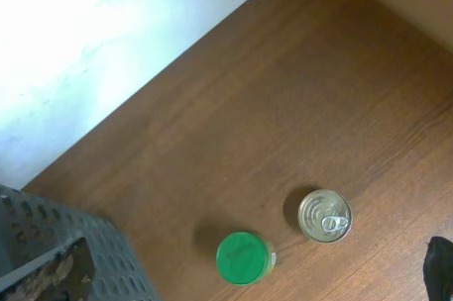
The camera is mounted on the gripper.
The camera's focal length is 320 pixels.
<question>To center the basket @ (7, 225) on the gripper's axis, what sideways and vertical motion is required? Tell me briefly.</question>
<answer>You'd move 0.238 m to the left and 0.128 m down.</answer>
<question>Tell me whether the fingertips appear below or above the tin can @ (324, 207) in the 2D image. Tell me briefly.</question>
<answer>The fingertips appear below the tin can @ (324, 207) in the 2D image.</answer>
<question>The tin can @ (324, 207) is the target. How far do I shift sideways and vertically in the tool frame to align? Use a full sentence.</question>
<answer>Move the gripper 0.089 m to the right and 0.213 m down.</answer>
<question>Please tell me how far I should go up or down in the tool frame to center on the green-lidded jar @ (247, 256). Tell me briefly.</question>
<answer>Nudge it 0.241 m down.</answer>
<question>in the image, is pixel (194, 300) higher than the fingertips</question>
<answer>No.</answer>
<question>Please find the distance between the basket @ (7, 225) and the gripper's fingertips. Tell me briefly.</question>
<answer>0.315 m, roughly.</answer>
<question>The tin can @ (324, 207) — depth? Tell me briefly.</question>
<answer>Close to 0.461 m.</answer>
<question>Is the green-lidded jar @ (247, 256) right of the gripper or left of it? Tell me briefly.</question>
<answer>Confirmed: left.</answer>
